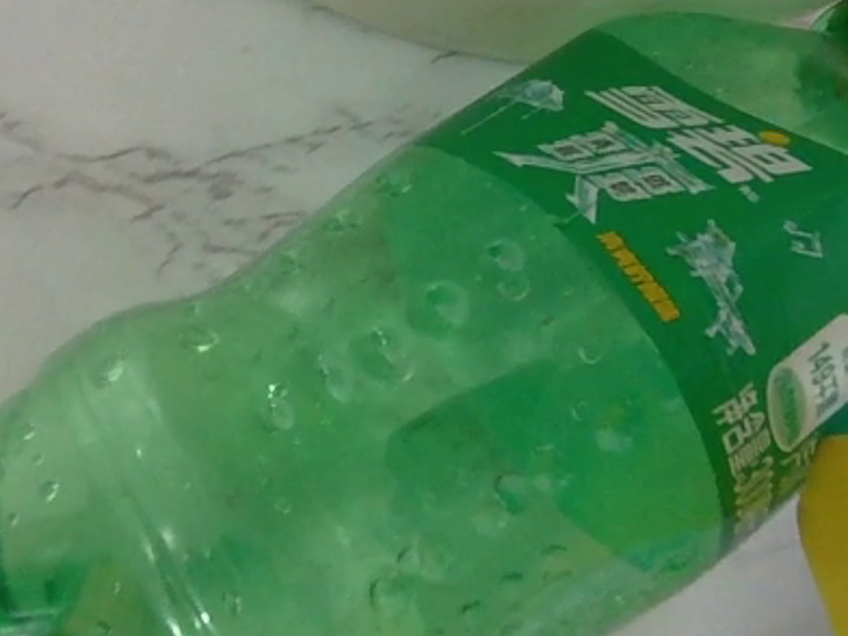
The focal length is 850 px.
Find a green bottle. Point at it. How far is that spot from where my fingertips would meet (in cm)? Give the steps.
Where the fingertips would meet: at (373, 476), depth ≈ 9.5 cm
Green bottle: at (498, 412), depth ≈ 7.8 cm
Ahead = object depth - fingertip depth = 7.8 - 9.5 = -1.7 cm
Right of the fingertips ≈ 1.1 cm
Down from the fingertips ≈ -1.1 cm
Total distance = √(ahead² + right² + down²) = √((-1.7)² + 1.1² + (-1.1)²) = 2.3 cm
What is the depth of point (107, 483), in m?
0.074
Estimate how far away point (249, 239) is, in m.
0.133
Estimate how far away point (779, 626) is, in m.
0.142
